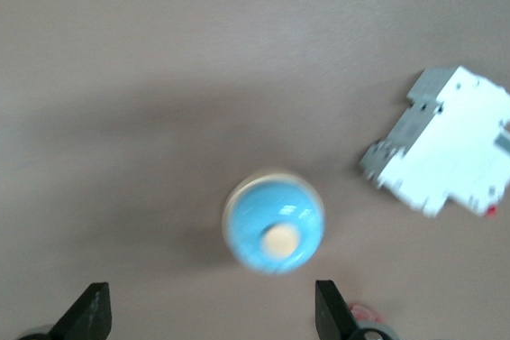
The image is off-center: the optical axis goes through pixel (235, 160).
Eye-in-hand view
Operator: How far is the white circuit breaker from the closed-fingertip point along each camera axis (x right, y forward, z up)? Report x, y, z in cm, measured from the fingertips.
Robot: (13.1, 2.8, 6.6)
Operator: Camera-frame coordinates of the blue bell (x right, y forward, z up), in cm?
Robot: (2.2, 20.0, -2.9)
